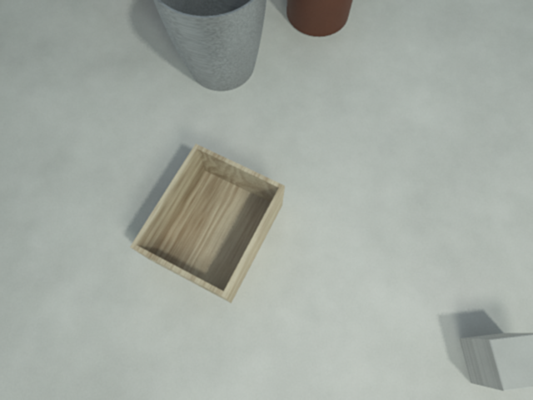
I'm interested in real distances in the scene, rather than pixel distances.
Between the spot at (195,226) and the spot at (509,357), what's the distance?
approx. 215 millimetres
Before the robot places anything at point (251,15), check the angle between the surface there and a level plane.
approx. 87°
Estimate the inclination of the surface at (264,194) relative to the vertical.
approx. 1°
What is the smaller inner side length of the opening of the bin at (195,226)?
approx. 63 millimetres
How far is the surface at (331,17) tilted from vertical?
approx. 0°
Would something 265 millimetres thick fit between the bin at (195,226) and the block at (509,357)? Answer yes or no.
no
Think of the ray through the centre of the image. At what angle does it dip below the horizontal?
approx. 71°
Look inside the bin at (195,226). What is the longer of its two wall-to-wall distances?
approx. 75 millimetres
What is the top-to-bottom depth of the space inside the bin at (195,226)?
approx. 38 millimetres
